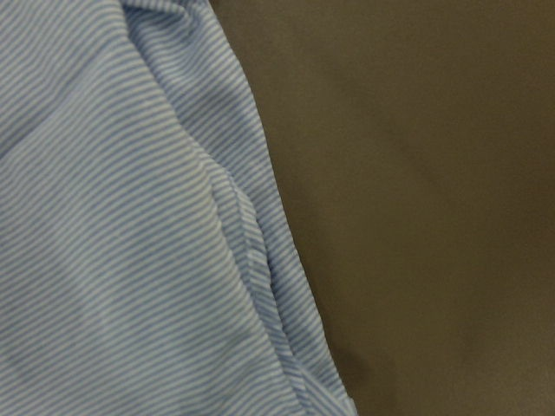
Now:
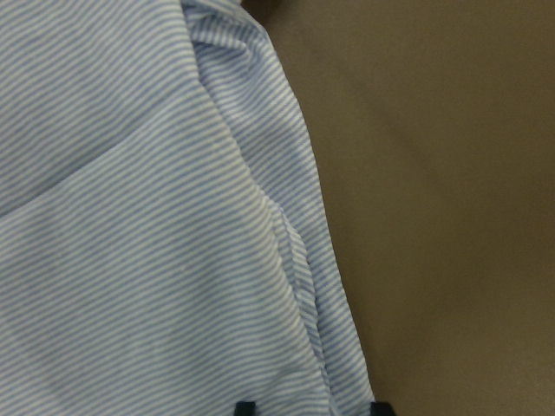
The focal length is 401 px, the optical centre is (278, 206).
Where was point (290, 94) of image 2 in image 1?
[231, 56]
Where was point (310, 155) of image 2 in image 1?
[256, 117]
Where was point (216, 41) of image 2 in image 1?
[152, 5]
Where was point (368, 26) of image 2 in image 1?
out of view
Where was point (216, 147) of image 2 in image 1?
[148, 105]
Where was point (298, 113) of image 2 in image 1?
[241, 75]
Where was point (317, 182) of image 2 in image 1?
[264, 144]
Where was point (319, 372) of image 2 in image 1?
[266, 335]
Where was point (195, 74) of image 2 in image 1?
[124, 31]
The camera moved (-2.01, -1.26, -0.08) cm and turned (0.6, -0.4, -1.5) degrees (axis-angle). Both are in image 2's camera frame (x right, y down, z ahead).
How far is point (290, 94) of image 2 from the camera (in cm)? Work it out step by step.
Match in image 1: (231, 56)
Lens distortion: small
Without the rotation = (231, 56) rotated by (-0.6, 0.4, 1.5) degrees = (238, 60)
Disparity in x = 238 - 290 = -52 px
Pixels from centre = 238 - 278 = -40 px
Depth = (focal length * move right - pixels from centre * move ahead) / disparity = (401 * (-2.01) - (-40) * (-0.08)) / (-52) = (-806.01 - 3.2) / (-52) = -809.21 / (-52) = 15.6 cm
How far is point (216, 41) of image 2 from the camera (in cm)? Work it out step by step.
Match in image 1: (152, 5)
Lens distortion: small
Without the rotation = (152, 5) rotated by (-0.6, 0.4, 1.5) degrees = (161, 7)
Disparity in x = 161 - 216 = -55 px
Pixels from centre = 161 - 278 = -117 px
Depth = (focal length * move right - pixels from centre * move ahead) / disparity = (401 * (-2.01) - (-117) * (-0.08)) / (-55) = (-806.01 - 9.36) / (-55) = -815.37 / (-55) = 14.8 cm
